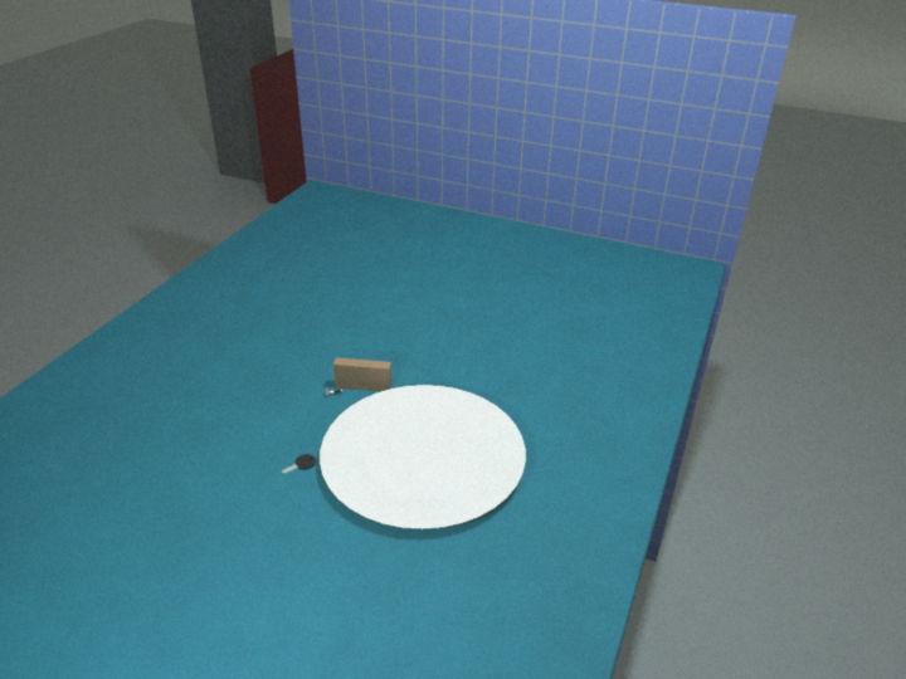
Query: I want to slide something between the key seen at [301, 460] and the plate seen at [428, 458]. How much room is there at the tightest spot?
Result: ~16 millimetres.
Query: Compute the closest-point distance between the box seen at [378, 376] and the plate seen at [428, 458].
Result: ~13 millimetres.
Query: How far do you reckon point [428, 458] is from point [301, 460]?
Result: ~167 millimetres.
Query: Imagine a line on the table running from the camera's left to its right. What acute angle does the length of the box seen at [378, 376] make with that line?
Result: ~6°.
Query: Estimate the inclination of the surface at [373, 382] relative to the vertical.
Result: ~0°.
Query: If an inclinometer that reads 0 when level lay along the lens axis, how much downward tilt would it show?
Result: ~35°.
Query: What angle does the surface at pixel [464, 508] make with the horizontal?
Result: ~12°.
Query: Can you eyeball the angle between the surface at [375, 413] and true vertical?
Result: ~77°.
